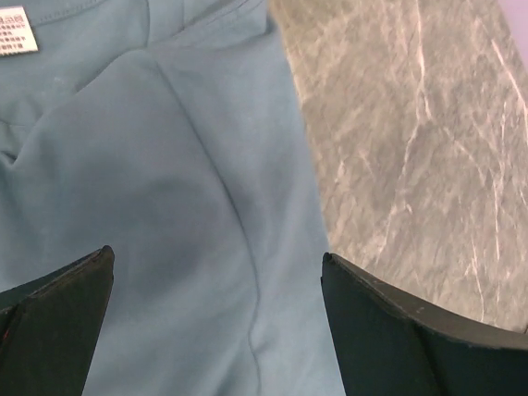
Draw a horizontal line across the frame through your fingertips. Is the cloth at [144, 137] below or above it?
above
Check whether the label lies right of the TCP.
no
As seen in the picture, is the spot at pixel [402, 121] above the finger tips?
yes
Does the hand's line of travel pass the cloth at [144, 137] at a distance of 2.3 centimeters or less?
no
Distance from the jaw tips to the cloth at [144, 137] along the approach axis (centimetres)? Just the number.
7.7
